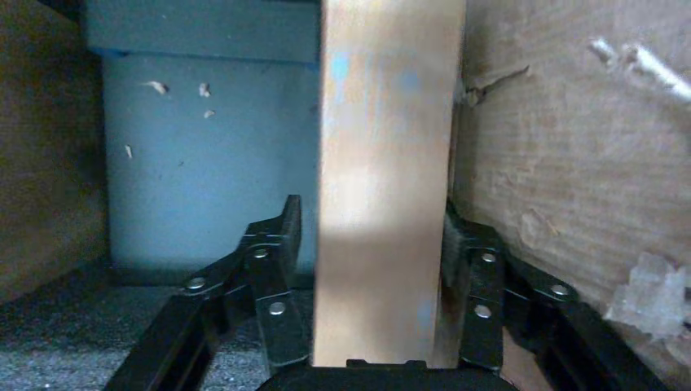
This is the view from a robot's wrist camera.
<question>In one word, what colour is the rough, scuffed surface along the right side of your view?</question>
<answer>Brown</answer>
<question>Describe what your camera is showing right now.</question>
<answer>Black gripper fingers are on either side of a tall, tan rectangular object, with a blue-grey box-like object to the left and a scuffed brown surface to the right.</answer>
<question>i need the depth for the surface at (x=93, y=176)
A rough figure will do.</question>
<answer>279 millimetres from the camera.</answer>
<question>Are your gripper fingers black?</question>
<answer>Yes, the gripper fingers are black.</answer>
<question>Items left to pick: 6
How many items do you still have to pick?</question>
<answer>I have 6 items left to pick.</answer>
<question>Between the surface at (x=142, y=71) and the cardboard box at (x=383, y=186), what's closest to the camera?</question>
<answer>It's the cardboard box at (x=383, y=186).</answer>
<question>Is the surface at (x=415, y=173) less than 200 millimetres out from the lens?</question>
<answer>Yes.</answer>
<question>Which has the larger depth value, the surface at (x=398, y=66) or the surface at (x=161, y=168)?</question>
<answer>The surface at (x=161, y=168) is deeper.</answer>
